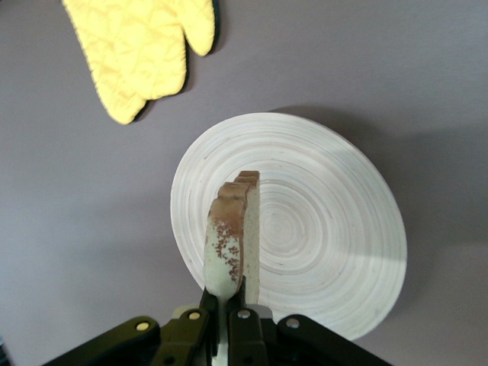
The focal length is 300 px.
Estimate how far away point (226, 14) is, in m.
0.345
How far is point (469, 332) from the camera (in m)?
0.319
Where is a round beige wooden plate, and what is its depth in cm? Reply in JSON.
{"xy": [334, 243], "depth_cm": 33.4}
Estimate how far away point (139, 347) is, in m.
0.103
